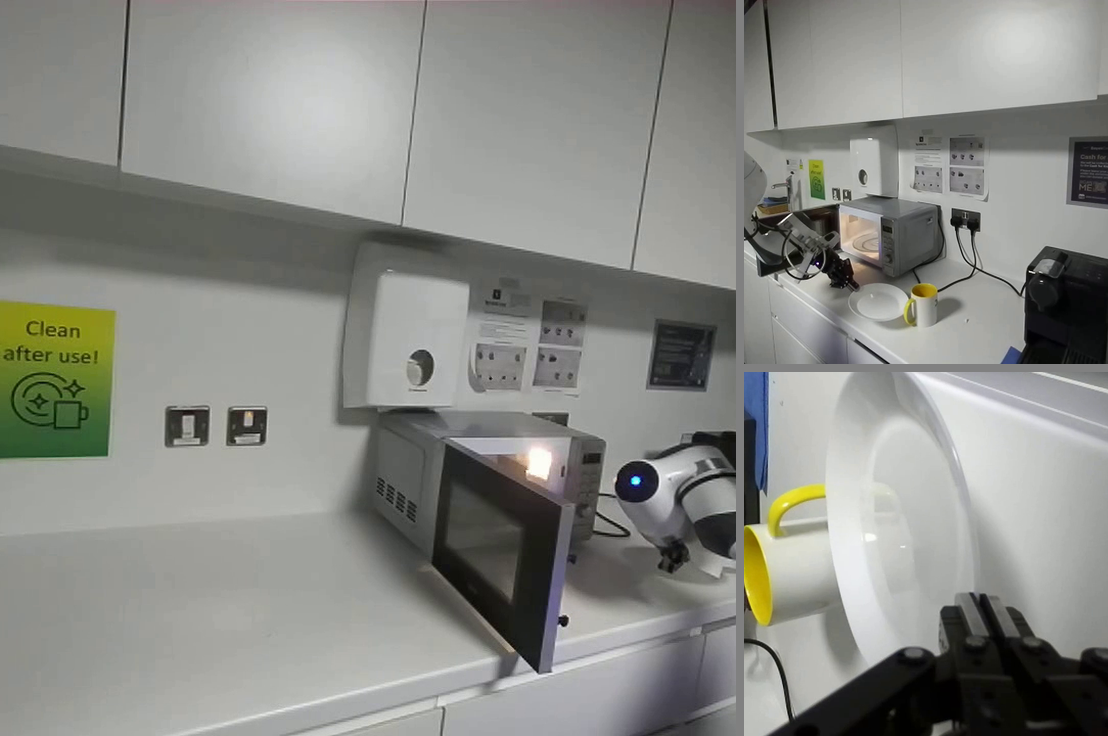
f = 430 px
Input: Am I right that pixel <1031, 658> is closer to the camera than the yellow-lined mug at pixel <798, 565>, or not?
a: No b: Yes
Output: b
Input: For this image, determine the depth of pixel <833, 689>.
a: 0.502 meters b: 0.339 meters
Output: a
Input: At what distance from the camera does pixel <1085, 692> appear?
a: 0.258 meters b: 0.061 meters c: 0.099 meters d: 0.160 meters
Output: c
Input: From the camera, how far is pixel <975, 436>?
a: 0.157 meters b: 0.096 meters c: 0.419 meters d: 0.256 meters
Output: d
Input: Pixel <1038, 444> is how far from the camera?
a: 0.113 meters b: 0.030 meters c: 0.222 meters d: 0.058 meters
Output: c
